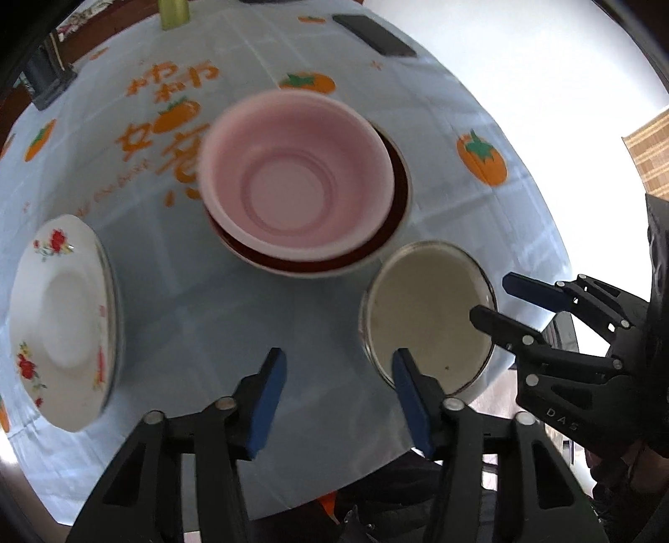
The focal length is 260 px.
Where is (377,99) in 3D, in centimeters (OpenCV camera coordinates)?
(4.6, -21.5, 23.3)

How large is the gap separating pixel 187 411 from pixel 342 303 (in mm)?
149

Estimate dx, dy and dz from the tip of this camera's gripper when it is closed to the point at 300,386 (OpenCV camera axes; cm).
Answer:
(-2.6, 3.7, 4.6)

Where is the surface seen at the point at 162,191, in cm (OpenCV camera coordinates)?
(-15.1, -8.4, 17.4)

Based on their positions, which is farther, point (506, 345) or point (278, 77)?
point (278, 77)

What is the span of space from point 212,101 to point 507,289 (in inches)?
13.15

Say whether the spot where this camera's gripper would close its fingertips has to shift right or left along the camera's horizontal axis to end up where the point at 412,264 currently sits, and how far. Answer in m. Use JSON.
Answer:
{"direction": "right", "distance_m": 0.051}

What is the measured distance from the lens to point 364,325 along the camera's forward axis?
0.484 ft

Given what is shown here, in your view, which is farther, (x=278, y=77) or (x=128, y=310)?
(x=278, y=77)

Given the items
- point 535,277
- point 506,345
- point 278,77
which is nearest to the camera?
point 506,345

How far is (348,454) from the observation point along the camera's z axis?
0.175 meters

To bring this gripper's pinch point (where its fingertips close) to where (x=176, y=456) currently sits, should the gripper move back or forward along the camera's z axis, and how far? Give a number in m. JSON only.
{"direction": "back", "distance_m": 0.072}

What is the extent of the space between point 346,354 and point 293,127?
171mm

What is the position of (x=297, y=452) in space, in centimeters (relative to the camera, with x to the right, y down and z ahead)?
(-3.1, 12.8, 16.8)

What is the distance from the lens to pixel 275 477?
0.161 meters

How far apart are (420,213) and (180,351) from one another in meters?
0.232

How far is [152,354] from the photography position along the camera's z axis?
0.157 metres

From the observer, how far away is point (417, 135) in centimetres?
23.4

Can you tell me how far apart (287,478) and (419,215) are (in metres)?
0.252

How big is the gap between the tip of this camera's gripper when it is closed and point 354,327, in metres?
0.062

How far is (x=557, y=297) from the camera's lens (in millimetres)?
134

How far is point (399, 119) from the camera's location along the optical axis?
233 mm

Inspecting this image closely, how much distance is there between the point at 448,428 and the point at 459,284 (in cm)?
13.0

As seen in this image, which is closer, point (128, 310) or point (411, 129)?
point (128, 310)

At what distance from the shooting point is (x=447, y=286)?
0.178 metres

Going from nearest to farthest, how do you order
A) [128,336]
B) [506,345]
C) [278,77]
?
[506,345], [128,336], [278,77]

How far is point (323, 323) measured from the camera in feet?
0.612
